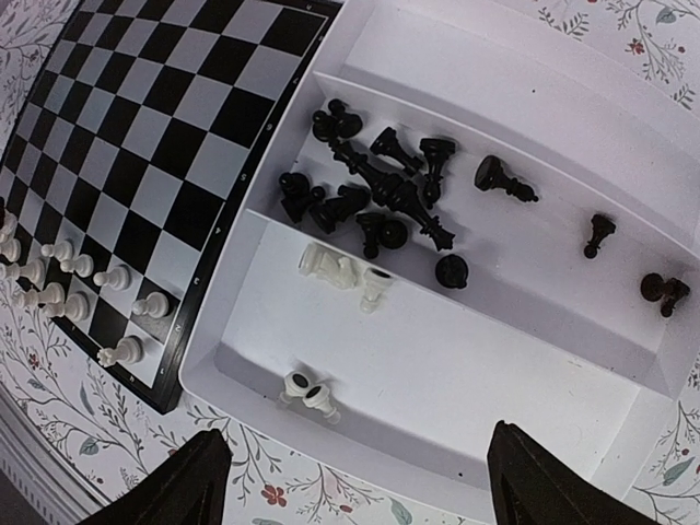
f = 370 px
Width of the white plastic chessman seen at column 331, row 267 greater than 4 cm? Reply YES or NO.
NO.
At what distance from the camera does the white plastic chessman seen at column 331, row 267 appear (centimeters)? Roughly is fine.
20 cm.
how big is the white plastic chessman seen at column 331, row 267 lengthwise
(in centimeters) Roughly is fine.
3 cm.
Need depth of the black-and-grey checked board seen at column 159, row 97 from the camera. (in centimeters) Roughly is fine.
21 cm.
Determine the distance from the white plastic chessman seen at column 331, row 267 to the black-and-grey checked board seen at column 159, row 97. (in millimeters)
160 mm.
